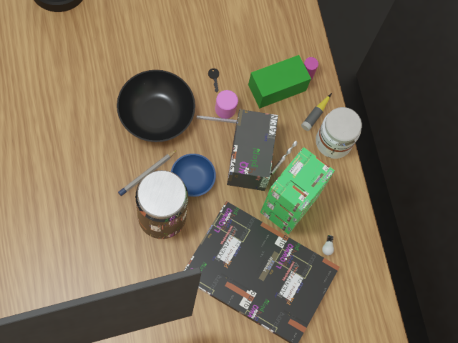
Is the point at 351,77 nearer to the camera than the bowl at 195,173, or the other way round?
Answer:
The bowl at 195,173.
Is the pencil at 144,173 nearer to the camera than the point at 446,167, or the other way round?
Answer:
The pencil at 144,173.
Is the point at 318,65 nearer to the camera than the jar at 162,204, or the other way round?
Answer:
The jar at 162,204.
